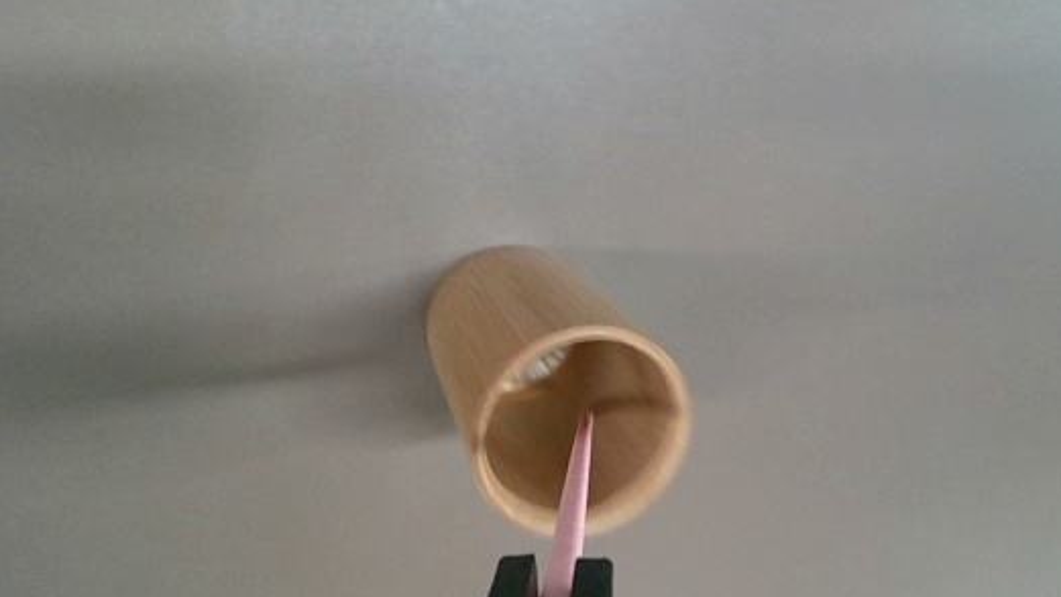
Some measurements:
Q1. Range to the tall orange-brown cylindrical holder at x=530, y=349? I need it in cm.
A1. 26.0

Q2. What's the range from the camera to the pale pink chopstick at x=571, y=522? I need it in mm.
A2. 193

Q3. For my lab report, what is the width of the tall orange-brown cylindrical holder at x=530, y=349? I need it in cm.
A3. 7.3

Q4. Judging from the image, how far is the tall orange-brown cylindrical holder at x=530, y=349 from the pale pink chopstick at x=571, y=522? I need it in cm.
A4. 7.9

